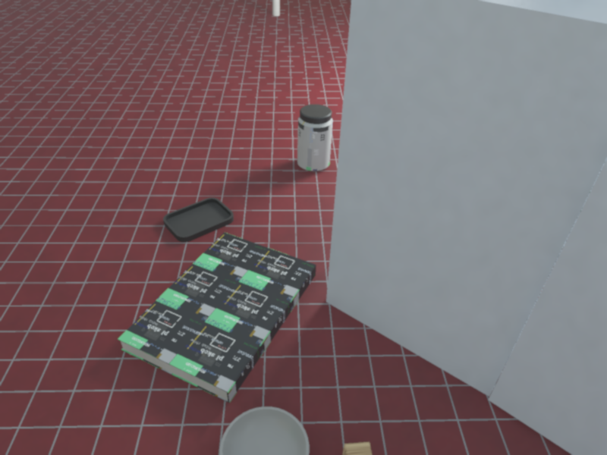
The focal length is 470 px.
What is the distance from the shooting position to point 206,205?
87.8 cm

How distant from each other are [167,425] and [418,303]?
13.04 inches

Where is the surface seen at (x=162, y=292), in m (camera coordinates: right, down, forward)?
(-0.211, 0.097, 0.710)

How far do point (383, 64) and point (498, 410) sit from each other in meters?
0.43

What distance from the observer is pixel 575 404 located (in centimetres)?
49.6

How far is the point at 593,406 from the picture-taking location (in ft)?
1.58

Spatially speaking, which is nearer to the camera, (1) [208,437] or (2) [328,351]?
(1) [208,437]

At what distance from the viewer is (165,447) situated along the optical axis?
528mm

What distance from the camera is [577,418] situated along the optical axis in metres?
0.50

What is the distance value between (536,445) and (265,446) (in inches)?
12.14

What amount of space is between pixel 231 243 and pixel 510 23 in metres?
0.52

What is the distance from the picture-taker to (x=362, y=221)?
22.71 inches

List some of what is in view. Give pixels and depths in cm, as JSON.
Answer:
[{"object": "book", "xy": [220, 315], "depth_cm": 64.9}, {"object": "tray", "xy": [198, 219], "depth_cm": 84.6}, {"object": "jar", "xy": [314, 137], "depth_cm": 93.1}]

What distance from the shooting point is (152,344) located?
0.61 meters

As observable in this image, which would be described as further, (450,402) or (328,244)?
(328,244)

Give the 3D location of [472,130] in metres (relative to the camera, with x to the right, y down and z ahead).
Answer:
(0.154, -0.089, 0.433)

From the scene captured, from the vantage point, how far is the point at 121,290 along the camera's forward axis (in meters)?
0.71

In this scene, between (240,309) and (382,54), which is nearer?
(382,54)
